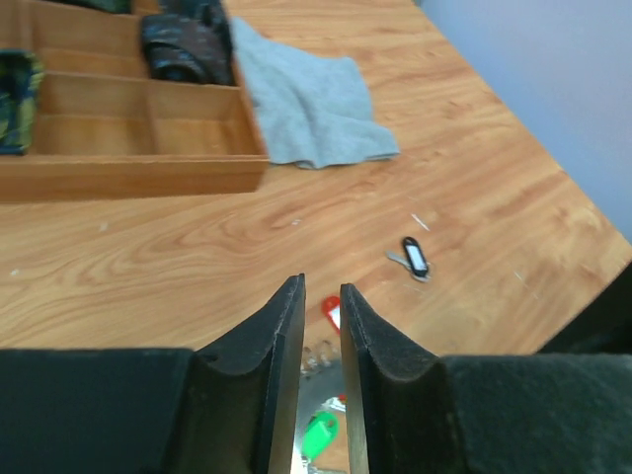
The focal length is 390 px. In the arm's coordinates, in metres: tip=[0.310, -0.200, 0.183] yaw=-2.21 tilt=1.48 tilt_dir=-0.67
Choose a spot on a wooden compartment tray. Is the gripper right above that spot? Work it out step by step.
Wooden compartment tray: pixel (119, 133)
Going straight down, the gripper lands at: (236, 387)
Offset right in the picture ≈ -0.139 m
Offset up in the picture ≈ 0.201 m
Picture right, in the arm's axes = (cos(yaw), sin(yaw)) = (cos(-2.21), sin(-2.21)) = (-0.597, -0.803)
Picture up, in the arm's axes = (-sin(yaw), cos(yaw)) = (0.803, -0.597)
Move = offset right × picture right + offset up × picture up = -0.139 × (-0.597, -0.803) + 0.201 × (0.803, -0.597) = (0.244, -0.008) m
New position = tip + move = (0.310, -0.200) + (0.244, -0.008) = (0.554, -0.208) m
Distance to move = √(0.244² + (-0.008)²) = 0.244 m
Lined up (within 0.02 m)? 0.244 ≥ 0.02, so no
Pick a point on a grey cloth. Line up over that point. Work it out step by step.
Grey cloth: pixel (310, 99)
Going straight down, the gripper lands at: (236, 387)
Offset right in the picture ≈ 0.029 m
Offset up in the picture ≈ 0.302 m
Picture right, in the arm's axes = (cos(yaw), sin(yaw)) = (cos(-2.21), sin(-2.21)) = (-0.597, -0.803)
Picture up, in the arm's axes = (-sin(yaw), cos(yaw)) = (0.803, -0.597)
Move = offset right × picture right + offset up × picture up = 0.029 × (-0.597, -0.803) + 0.302 × (0.803, -0.597) = (0.225, -0.204) m
New position = tip + move = (0.310, -0.200) + (0.225, -0.204) = (0.535, -0.404) m
Distance to move = √(0.225² + (-0.204)²) = 0.304 m
Already lined up (within 0.02 m)? 0.304 ≥ 0.02, so no
